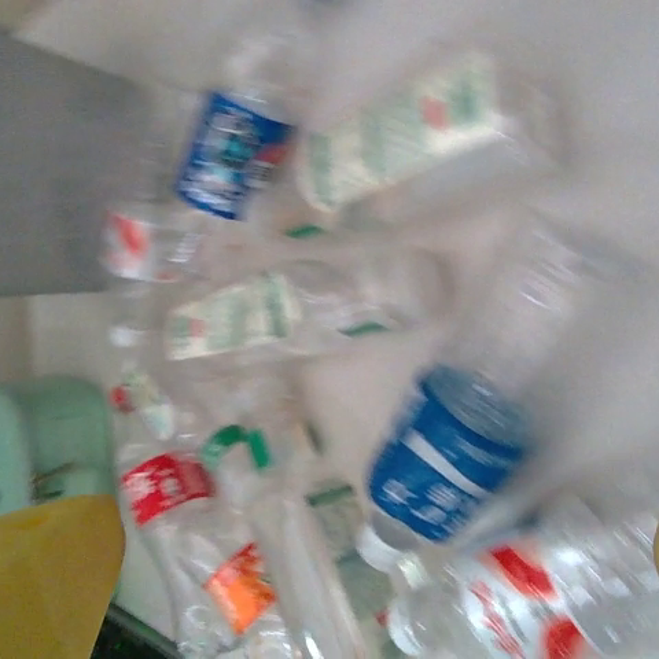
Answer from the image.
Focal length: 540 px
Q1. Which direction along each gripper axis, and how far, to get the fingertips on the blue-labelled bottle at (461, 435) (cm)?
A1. Right by 3.3 centimetres / down by 7.9 centimetres / forward by 12.7 centimetres

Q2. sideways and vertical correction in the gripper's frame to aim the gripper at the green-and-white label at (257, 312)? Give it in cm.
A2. Left by 8.0 centimetres / down by 6.7 centimetres

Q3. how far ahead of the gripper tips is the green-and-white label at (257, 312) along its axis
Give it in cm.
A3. 23.1 centimetres

